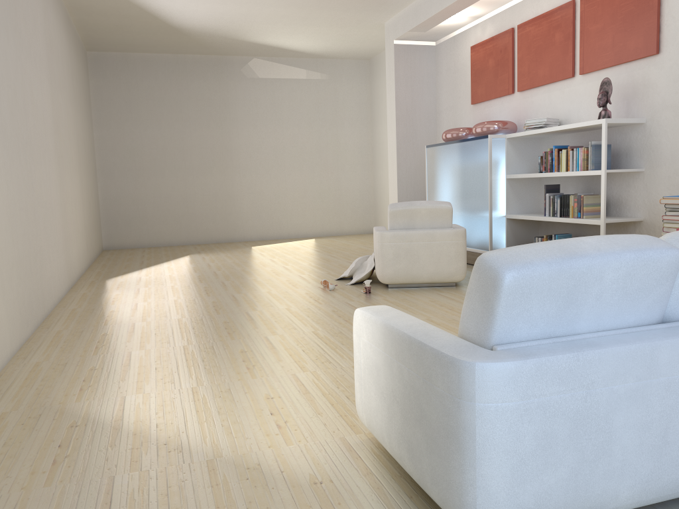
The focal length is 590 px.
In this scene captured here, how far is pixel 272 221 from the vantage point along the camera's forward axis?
1183 cm

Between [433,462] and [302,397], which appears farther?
[302,397]

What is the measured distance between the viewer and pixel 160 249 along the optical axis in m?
10.7

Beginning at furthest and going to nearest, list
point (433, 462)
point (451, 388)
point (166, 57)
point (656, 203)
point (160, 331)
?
point (166, 57), point (656, 203), point (160, 331), point (433, 462), point (451, 388)

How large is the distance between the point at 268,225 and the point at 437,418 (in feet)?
33.9

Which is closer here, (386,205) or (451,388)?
(451,388)

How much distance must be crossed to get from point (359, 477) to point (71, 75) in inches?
307

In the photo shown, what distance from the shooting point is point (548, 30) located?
21.7 feet

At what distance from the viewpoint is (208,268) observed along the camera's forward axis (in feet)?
25.7

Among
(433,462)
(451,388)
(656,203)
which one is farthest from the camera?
(656,203)

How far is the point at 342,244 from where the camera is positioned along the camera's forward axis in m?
10.4

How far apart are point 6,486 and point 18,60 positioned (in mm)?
3766

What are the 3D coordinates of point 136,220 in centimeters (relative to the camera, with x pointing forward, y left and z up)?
(1106, 381, 64)

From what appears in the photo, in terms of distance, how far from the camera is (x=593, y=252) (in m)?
1.69

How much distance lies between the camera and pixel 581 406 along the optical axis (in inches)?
63.3

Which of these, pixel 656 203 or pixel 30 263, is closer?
pixel 30 263

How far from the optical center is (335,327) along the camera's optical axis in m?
4.33

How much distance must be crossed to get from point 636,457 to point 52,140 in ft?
19.9

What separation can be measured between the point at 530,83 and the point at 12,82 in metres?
5.44

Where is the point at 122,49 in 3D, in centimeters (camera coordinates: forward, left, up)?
(1045, 386, 365)

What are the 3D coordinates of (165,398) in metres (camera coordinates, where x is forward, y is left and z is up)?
(2.98, 0.88, -0.73)

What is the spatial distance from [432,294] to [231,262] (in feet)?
12.4

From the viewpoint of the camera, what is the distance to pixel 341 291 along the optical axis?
582 centimetres
